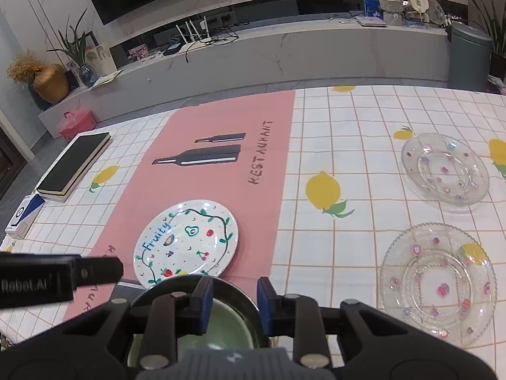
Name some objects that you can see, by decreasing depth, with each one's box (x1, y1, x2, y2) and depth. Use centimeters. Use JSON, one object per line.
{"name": "pink plastic basket", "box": [57, 108, 97, 141], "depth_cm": 174.3}
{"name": "gold vase", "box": [33, 64, 69, 104], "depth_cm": 170.8}
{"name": "green potted plant", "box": [47, 9, 99, 87], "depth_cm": 153.7}
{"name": "black notebook", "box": [37, 132, 110, 195], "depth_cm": 62.4}
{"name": "white blue box", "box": [5, 193, 45, 239], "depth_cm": 50.6}
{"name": "white fruit-patterned plate", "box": [133, 200, 238, 289], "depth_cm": 36.0}
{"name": "clear glass plate", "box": [402, 134, 489, 206], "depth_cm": 31.8}
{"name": "clear glass plate", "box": [380, 223, 497, 347], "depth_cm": 23.4}

